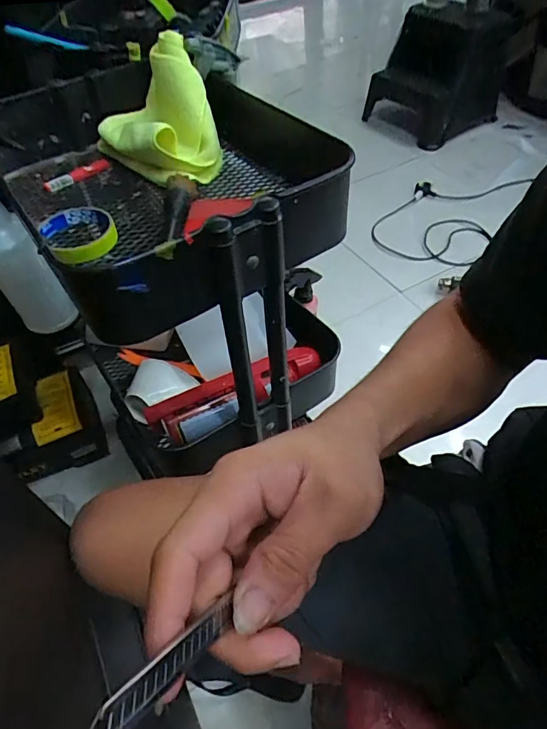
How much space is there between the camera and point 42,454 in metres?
1.04

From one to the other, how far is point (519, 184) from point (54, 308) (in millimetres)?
1722

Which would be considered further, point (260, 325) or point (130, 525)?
point (260, 325)

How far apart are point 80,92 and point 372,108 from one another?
5.248 feet

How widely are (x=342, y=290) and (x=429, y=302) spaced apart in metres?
0.35

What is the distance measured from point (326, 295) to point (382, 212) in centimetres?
54.8

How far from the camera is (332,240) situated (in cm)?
49.5

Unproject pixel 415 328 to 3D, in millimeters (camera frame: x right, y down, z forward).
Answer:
(119, -31, 398)

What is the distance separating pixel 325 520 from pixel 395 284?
51.87 inches

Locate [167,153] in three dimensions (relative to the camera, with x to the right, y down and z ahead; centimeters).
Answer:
(-12.8, -25.4, 56.8)

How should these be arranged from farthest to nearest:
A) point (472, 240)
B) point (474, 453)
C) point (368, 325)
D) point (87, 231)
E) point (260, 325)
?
point (472, 240) > point (368, 325) > point (260, 325) > point (87, 231) > point (474, 453)

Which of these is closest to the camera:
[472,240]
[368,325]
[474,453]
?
[474,453]

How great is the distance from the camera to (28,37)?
70.6 centimetres

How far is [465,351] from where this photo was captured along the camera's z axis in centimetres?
36.7

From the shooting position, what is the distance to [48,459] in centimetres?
105.3

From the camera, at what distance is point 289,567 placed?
0.654ft

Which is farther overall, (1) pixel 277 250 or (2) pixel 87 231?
(2) pixel 87 231

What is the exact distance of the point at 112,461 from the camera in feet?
3.80

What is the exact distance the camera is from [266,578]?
0.20 m

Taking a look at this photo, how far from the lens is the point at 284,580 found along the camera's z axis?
7.77 inches

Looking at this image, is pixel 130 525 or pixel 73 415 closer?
pixel 130 525

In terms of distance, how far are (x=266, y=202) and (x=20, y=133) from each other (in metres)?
0.42

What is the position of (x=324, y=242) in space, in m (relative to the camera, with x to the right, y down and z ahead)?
(0.052, -0.126, 0.485)
